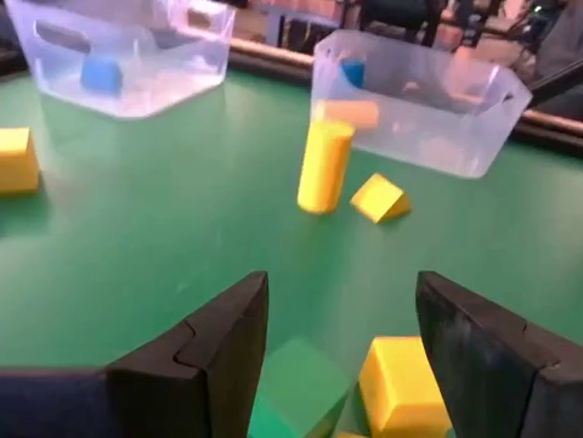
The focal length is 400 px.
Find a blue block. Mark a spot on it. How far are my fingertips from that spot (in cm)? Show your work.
Where the fingertips would meet: at (347, 291), depth ~ 11.0 cm
Blue block: at (102, 73), depth ~ 34.1 cm
Forward = object depth - fingertip depth = 34.1 - 11.0 = 23.1 cm
Right of the fingertips ~ -19.2 cm
Down from the fingertips ~ -14.9 cm
Straight-line distance = sqrt(forward**2 + right**2 + down**2) = sqrt(23.1**2 + (-19.2)**2 + (-14.9)**2) = 33.5 cm
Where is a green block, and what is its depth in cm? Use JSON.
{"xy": [304, 383], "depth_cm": 14.1}
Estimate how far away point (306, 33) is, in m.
1.543
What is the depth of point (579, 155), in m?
0.471
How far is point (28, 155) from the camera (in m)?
0.246
